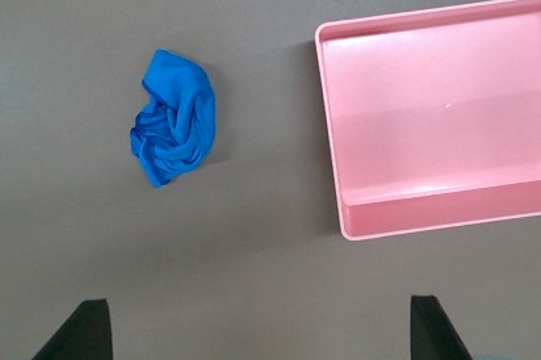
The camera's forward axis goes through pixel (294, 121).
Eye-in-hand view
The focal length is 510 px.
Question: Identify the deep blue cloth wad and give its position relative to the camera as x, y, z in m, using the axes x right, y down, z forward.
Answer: (-0.146, 0.014, 0.616)

